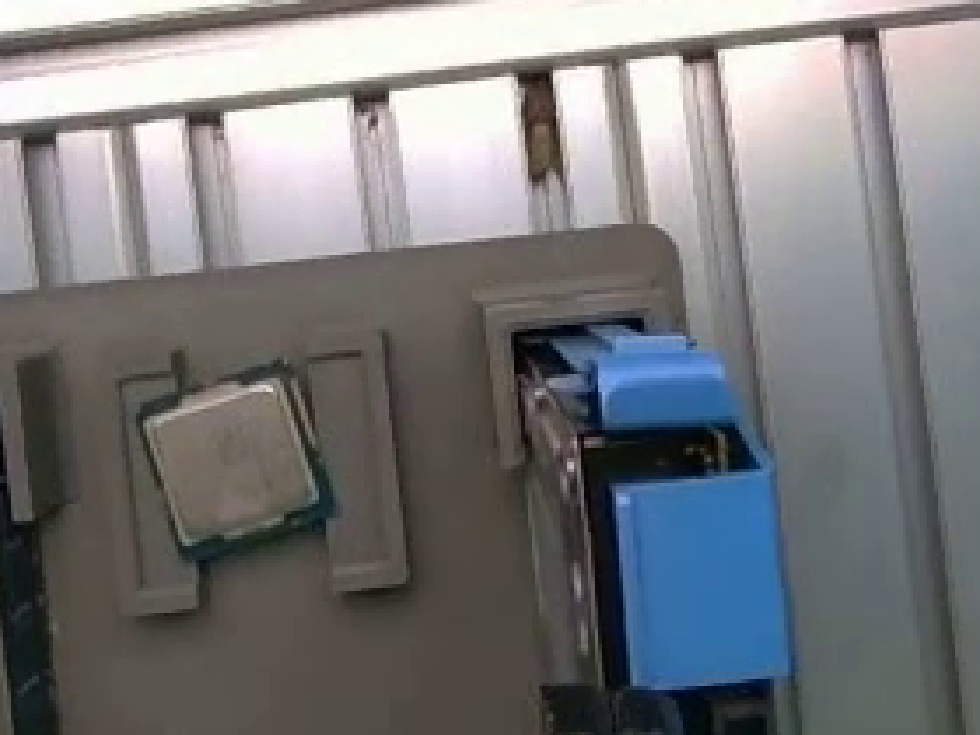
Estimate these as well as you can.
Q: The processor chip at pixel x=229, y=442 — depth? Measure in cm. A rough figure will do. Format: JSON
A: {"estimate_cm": 31}
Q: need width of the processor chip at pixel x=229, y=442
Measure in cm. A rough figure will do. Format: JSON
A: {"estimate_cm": 3}
